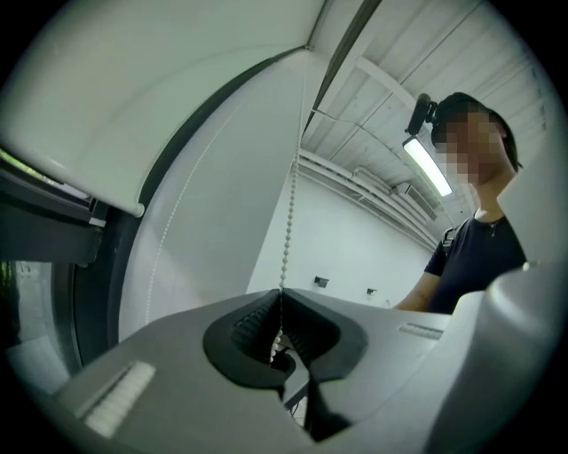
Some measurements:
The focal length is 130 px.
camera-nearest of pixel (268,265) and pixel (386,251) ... Pixel (268,265).
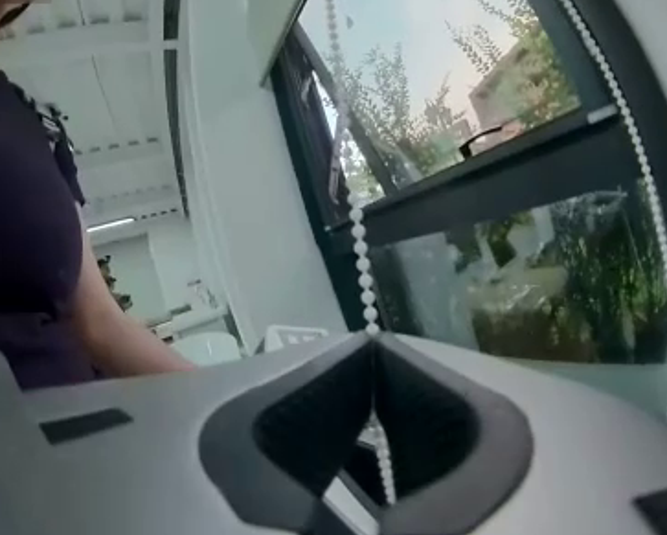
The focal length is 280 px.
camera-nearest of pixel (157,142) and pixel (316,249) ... Pixel (316,249).
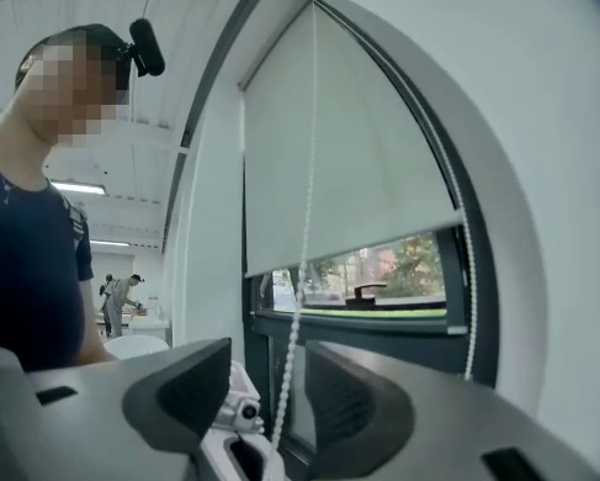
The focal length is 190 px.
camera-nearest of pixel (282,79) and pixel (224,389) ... Pixel (224,389).
